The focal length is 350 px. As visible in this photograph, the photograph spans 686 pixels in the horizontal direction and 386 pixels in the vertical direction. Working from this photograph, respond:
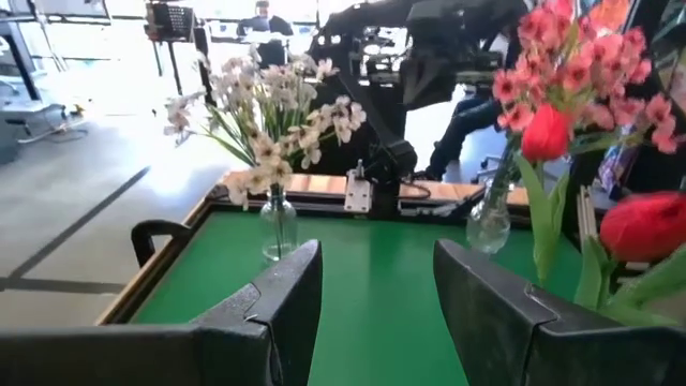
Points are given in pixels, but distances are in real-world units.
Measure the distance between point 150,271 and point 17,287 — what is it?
1681 mm

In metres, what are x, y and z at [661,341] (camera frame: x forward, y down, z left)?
(0.037, 0.016, -0.034)

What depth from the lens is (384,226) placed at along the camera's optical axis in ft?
2.283

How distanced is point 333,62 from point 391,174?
24.5cm

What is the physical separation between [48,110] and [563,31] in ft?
14.832

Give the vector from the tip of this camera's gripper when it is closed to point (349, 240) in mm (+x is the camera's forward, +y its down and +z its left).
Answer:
(544, 64, 4)

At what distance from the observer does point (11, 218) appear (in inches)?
84.01

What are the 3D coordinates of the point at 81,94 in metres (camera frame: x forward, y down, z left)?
(3.983, -1.177, 3.070)

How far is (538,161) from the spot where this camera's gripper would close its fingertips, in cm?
24.6

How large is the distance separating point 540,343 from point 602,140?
0.482m

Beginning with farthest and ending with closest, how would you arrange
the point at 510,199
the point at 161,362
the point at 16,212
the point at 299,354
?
the point at 16,212, the point at 510,199, the point at 299,354, the point at 161,362

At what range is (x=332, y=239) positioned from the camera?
2.151ft

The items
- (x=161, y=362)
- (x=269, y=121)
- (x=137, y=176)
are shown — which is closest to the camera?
(x=161, y=362)

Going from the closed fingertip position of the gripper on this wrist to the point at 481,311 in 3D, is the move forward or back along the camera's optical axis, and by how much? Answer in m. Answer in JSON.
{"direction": "back", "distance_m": 0.034}

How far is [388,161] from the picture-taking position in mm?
658

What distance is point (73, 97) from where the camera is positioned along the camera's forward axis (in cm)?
385.0

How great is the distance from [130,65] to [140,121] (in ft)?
3.012

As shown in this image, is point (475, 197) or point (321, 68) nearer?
point (321, 68)

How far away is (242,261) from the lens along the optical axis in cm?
59.4

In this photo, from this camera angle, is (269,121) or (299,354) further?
(269,121)

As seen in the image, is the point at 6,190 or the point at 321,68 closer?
the point at 321,68

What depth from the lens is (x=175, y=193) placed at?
8.045 feet

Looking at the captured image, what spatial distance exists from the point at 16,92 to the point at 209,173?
8.571ft

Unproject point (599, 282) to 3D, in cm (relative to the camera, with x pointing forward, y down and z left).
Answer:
(22.0, 5.5, -16.2)

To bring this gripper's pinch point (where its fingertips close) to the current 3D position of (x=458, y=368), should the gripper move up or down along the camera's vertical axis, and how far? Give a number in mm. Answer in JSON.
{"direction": "down", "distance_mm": 198}

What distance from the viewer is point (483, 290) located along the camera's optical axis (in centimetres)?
7.4

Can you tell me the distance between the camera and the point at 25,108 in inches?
129.03
